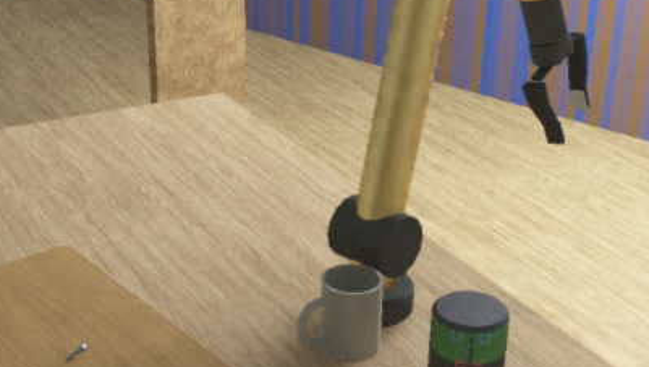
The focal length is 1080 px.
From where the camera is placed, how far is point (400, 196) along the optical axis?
1162 millimetres

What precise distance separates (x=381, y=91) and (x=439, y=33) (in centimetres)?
8.6

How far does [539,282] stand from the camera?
2.76m

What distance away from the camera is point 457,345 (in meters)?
1.00

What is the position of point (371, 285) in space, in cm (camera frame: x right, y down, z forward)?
(5.0, 10.9, 115.5)

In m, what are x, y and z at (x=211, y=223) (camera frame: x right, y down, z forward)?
(-0.148, 0.053, 1.421)

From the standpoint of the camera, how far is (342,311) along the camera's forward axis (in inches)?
43.69

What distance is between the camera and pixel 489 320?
1.00 metres

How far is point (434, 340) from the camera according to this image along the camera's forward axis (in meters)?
1.02

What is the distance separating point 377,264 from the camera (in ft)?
3.79

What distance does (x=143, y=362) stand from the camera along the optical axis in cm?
111.9

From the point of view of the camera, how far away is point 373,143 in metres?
1.16

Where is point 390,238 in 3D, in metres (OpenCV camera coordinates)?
(0.071, 0.059, 1.152)
